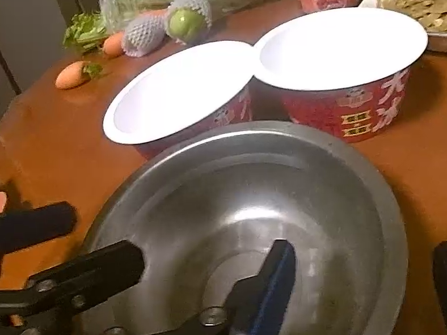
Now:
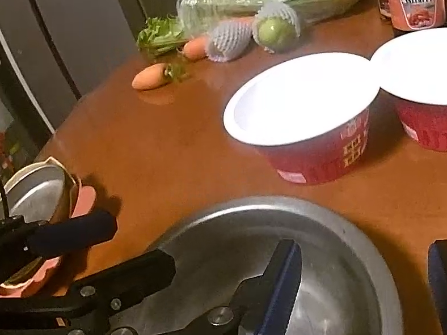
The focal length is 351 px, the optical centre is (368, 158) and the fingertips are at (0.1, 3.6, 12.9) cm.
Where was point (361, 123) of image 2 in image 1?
[234, 115]
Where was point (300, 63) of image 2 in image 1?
[190, 53]
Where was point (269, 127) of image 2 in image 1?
[150, 123]
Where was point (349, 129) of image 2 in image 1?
[218, 122]
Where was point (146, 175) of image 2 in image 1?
[55, 178]
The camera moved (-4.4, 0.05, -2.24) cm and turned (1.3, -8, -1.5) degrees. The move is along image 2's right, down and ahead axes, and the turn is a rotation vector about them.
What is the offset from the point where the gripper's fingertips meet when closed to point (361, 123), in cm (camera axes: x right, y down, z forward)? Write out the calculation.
Same point in image 1: (234, 115)
Lens distortion: too large to triangulate
Depth ≈ 21.6 cm
Right of the camera = (x − centre x) × depth / focal length = (361 − 368) × 21.6 / 351 = -0.4 cm
Down from the camera = (y − centre y) × depth / focal length = (123 − 158) × 21.6 / 351 = -2.2 cm
From the fingertips = (right, down, depth) − fingertips = (-0.4, -2.2, 21.6) − (0.1, 3.6, 12.9) = (-0.5, -5.8, 8.7) cm
Would closing now pinch that exact spot? no
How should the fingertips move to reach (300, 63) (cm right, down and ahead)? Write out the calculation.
Same point in image 1: (190, 53)
Lens distortion: too large to triangulate
Depth ≈ 26.6 cm
Right of the camera ≈ -5.3 cm
Down from the camera ≈ -7.5 cm
From the fingertips = (right, down, depth) − fingertips = (-5.3, -7.5, 26.6) − (0.1, 3.6, 12.9) = (-5.4, -11.1, 13.7) cm
Would closing now pinch that exact spot? no
